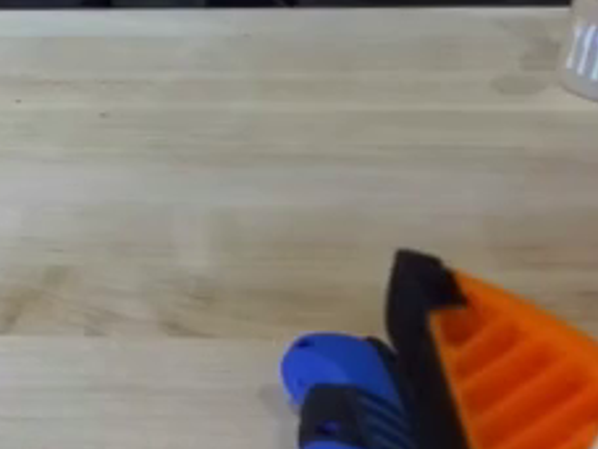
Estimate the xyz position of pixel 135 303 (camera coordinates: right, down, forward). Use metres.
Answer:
(-0.073, 0.035, 0.420)

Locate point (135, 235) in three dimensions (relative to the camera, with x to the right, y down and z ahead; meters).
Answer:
(-0.079, 0.005, 0.458)

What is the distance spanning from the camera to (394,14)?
2.119 ft

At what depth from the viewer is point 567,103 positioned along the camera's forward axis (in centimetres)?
56.8

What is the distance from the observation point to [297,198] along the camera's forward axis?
487mm

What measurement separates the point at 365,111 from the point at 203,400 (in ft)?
0.752

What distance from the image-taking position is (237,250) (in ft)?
1.482

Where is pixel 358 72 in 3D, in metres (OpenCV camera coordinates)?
(0.034, -0.091, 0.585)

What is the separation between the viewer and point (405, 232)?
1.546ft

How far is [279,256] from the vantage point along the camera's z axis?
1.483ft

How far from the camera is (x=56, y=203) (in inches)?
18.59

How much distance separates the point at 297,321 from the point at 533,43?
0.292 metres

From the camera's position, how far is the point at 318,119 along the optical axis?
54.4 cm

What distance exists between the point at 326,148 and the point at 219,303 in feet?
0.436

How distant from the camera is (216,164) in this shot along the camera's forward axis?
19.90 inches
